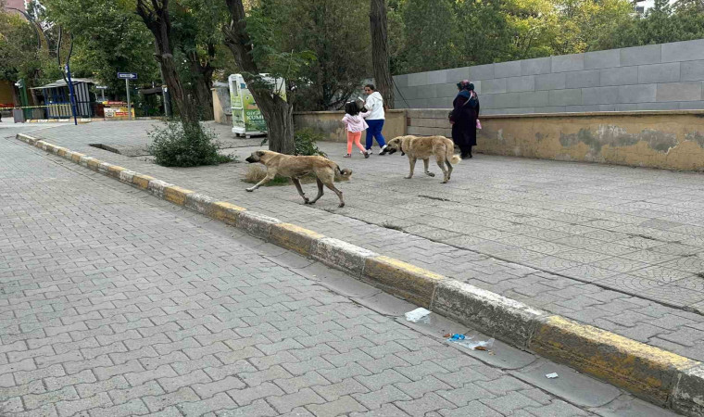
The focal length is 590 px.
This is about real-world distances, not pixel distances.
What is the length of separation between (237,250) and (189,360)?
2.84m

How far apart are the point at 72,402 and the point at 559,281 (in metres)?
3.58

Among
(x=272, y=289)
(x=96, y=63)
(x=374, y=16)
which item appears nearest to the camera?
(x=272, y=289)

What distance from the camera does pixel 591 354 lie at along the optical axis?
3.61 meters

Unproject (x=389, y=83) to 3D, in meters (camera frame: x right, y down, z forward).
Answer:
(1.12, -3.72, 17.53)

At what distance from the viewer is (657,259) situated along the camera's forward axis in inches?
204

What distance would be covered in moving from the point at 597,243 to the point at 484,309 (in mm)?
2096

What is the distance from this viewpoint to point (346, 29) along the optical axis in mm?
19312

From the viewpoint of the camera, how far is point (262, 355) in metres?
3.84

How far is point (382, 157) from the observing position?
14109 millimetres

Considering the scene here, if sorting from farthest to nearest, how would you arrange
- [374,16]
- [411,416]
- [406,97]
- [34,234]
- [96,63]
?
[96,63], [406,97], [374,16], [34,234], [411,416]

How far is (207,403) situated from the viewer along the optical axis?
127 inches

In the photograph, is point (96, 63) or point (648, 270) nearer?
point (648, 270)

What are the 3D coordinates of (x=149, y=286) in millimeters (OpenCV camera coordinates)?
(-1811, 700, 5250)

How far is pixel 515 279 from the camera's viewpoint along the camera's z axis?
482cm

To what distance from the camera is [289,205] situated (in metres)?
8.40

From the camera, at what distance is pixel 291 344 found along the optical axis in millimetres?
4016

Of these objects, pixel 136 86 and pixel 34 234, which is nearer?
pixel 34 234

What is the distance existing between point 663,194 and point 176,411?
7376mm

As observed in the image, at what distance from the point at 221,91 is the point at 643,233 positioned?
2292 cm

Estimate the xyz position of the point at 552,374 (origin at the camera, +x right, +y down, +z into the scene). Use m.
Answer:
(1.25, 1.03, 3.65)

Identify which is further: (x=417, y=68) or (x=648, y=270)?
(x=417, y=68)

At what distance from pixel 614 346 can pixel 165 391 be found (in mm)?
2661
